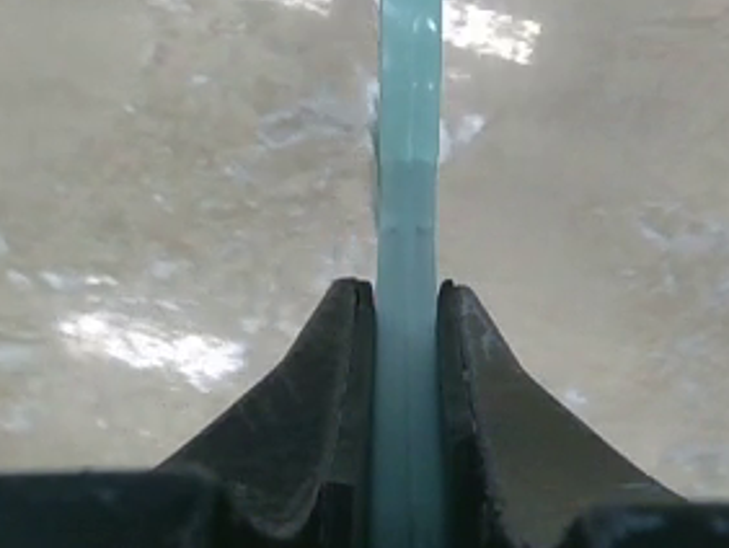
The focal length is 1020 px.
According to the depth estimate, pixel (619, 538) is 0.034 m from the camera.
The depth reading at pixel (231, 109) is 0.351 m.
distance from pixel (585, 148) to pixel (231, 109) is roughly 0.127 m
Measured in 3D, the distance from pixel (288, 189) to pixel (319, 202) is 0.012 m.
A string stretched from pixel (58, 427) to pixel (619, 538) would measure 0.360 m.
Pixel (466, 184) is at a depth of 0.362 m.
